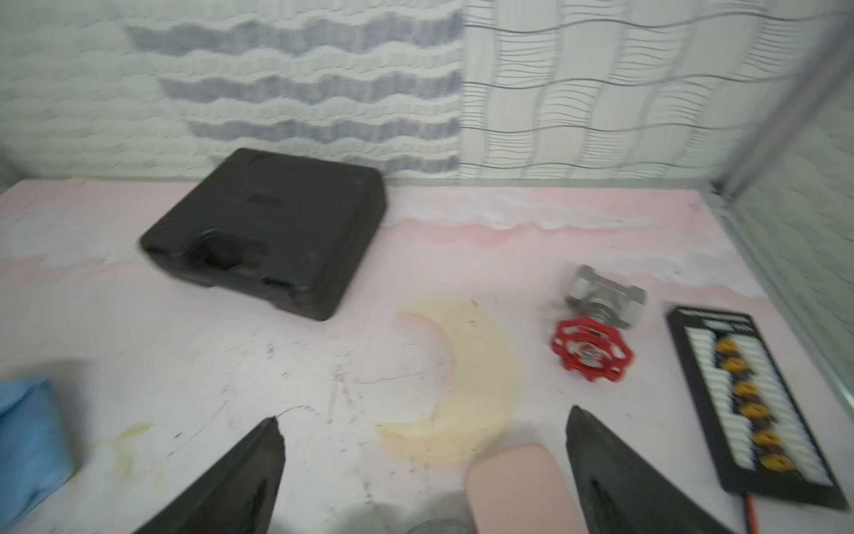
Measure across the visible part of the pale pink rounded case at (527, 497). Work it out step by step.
Actual size ≈ 6.9 cm
Edge pixels: (472, 515), (565, 486)
Apparent size = √((565 - 472)² + (515 - 486)²) = 97 px
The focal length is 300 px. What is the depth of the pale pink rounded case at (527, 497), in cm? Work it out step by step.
Distance = focal length · actual size / apparent size = 300 · 6.9 / 97 = 21.3 cm
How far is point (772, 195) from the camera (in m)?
0.382
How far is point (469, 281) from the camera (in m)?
0.356
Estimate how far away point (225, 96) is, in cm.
42.2
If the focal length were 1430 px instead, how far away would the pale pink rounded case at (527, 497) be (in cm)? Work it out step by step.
Distance = focal length · actual size / apparent size = 1430 · 6.9 / 97 = 101.7 cm
